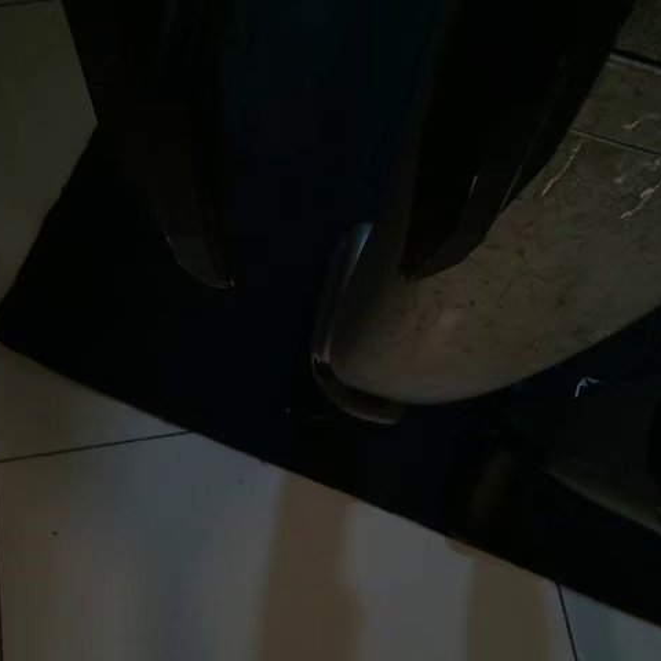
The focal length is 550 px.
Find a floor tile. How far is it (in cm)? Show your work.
Position in the image: (178, 547)
Edges: (0, 548), (467, 548)
Apparent span = 467 - 0 = 467 px
Real span ≈ 49.4 cm
Distance from the camera = focal length · real span / apparent span = 550 · 49.4 / 467 = 58.2 cm
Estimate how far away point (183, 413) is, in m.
0.62
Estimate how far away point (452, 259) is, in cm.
9.2
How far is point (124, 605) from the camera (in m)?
0.56
